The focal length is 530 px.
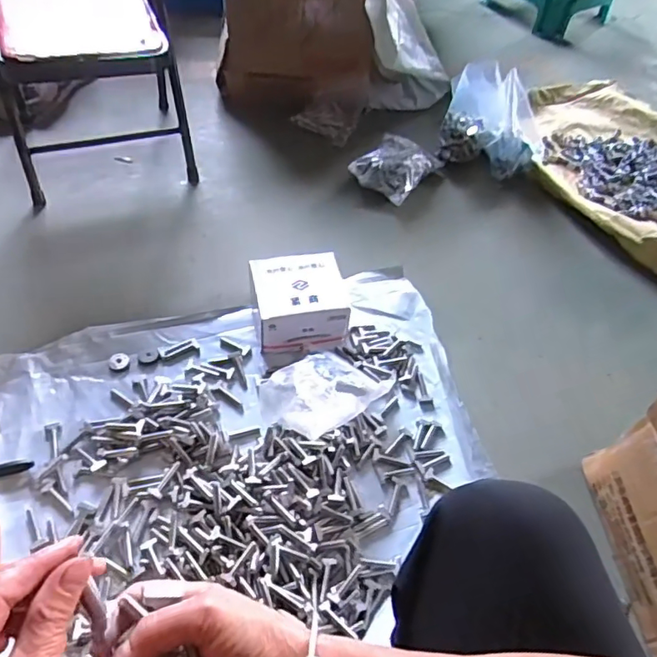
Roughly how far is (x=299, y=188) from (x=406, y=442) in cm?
67.6

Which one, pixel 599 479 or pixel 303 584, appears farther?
pixel 599 479

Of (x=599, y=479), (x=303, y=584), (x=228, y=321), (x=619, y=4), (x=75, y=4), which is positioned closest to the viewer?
(x=303, y=584)

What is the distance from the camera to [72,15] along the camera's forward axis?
100.9 cm

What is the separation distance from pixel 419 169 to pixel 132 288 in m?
0.646

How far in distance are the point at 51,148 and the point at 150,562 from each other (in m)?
0.947

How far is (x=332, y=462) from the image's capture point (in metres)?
0.742

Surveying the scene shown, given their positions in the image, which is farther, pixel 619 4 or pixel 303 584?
pixel 619 4

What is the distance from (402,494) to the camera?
74.3 cm

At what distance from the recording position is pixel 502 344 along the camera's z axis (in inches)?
36.12

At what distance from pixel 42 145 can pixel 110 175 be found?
22.0cm

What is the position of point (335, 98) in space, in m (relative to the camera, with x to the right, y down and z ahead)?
(0.017, -0.565, 1.317)

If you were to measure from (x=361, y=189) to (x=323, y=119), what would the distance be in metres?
0.216

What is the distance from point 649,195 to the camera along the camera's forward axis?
3.923ft

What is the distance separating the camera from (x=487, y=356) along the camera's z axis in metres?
0.920

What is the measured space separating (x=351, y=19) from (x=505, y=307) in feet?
2.510

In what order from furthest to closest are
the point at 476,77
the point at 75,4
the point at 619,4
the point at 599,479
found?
the point at 619,4
the point at 476,77
the point at 75,4
the point at 599,479

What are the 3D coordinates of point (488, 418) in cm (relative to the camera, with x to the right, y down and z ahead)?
(27.6, 15.6, 92.4)

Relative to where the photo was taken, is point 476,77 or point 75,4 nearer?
point 75,4

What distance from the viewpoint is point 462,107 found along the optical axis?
120.7 centimetres

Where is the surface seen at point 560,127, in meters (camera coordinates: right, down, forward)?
(0.598, -0.516, 1.376)

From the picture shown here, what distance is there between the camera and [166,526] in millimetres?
684

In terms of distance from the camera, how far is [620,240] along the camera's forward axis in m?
1.068
